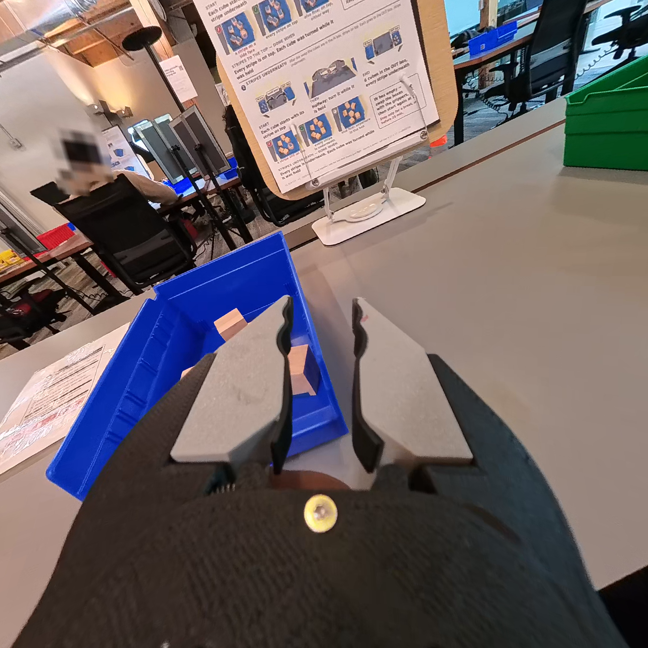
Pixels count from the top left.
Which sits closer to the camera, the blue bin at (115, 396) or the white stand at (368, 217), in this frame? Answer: The blue bin
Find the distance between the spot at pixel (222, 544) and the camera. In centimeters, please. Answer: 5 centimeters
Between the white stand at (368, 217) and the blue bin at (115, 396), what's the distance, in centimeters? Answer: 52 centimeters
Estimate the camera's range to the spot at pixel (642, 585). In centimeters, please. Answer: 14 centimeters
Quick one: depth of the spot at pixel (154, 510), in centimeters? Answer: 5 centimeters
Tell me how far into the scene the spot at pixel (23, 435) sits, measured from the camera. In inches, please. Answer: 17 inches
